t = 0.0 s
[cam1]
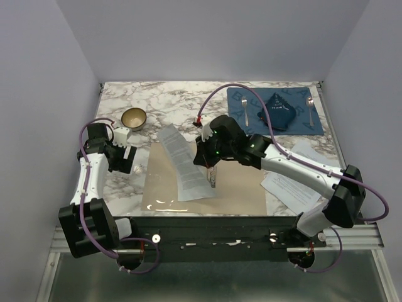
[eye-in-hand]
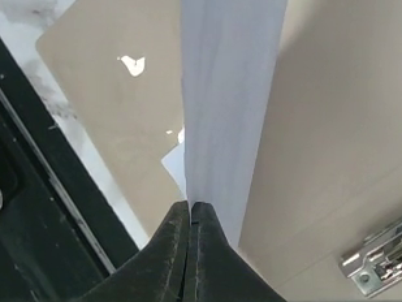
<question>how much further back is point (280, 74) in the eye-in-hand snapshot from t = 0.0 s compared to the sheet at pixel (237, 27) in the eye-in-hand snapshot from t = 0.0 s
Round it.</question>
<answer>17 centimetres</answer>
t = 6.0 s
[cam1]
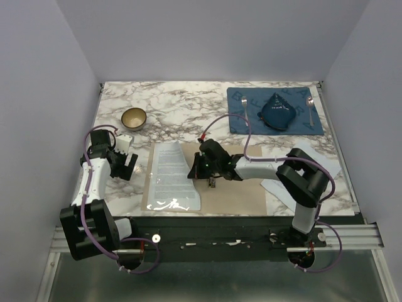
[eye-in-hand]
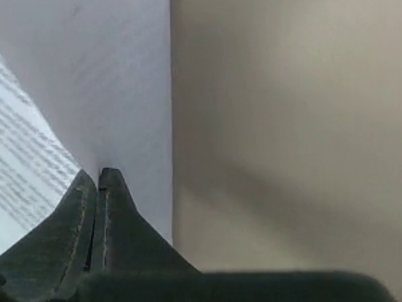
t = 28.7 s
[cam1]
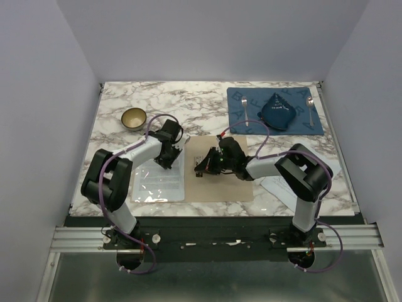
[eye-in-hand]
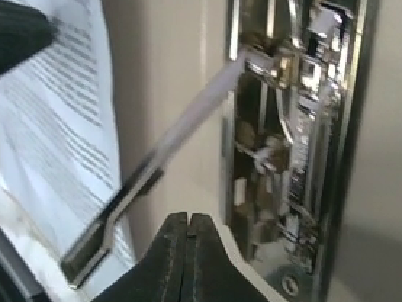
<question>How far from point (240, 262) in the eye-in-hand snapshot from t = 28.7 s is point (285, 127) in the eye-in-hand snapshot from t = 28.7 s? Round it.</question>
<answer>5 centimetres</answer>
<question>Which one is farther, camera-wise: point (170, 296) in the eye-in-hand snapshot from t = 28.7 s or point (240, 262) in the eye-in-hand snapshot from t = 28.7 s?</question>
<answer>Point (240, 262) in the eye-in-hand snapshot from t = 28.7 s</answer>
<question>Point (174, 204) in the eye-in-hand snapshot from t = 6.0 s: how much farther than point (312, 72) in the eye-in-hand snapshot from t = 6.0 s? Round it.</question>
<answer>4 centimetres</answer>
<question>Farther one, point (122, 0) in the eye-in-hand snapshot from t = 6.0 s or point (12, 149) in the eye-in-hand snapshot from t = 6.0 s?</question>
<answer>Point (12, 149) in the eye-in-hand snapshot from t = 6.0 s</answer>
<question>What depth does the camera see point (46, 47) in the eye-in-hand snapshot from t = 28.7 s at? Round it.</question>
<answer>24 centimetres</answer>
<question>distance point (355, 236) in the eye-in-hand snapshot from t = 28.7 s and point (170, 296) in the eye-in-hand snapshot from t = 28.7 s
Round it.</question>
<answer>6 centimetres</answer>
